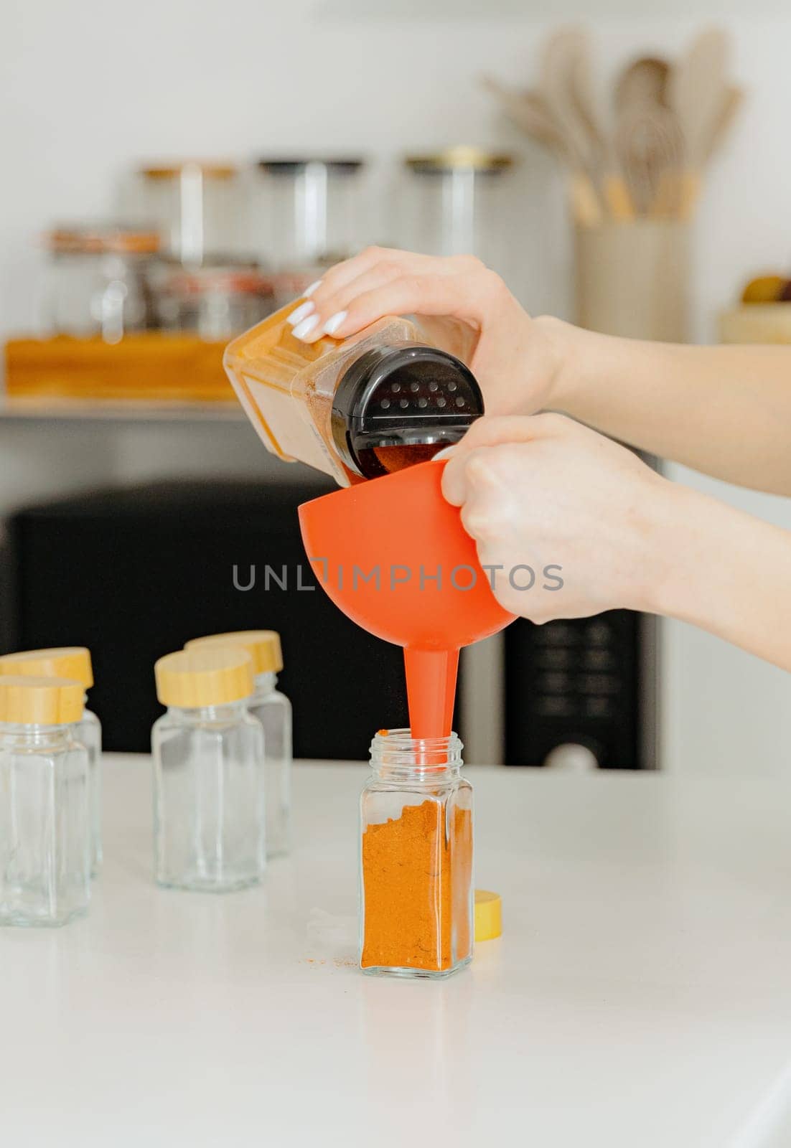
Of the orange funnel and the wooden utensil near [566, 100], the camera is farther from the wooden utensil.
The spice in container near [352, 396] and the surface at [777, 118] differ in depth, and the closer of them is the spice in container near [352, 396].
As for the surface at [92, 256] and the black shaker cap, the farther away is the surface at [92, 256].
For the jar with yellow lid near [207, 774] versus the surface at [585, 152], the deeper object is the surface at [585, 152].
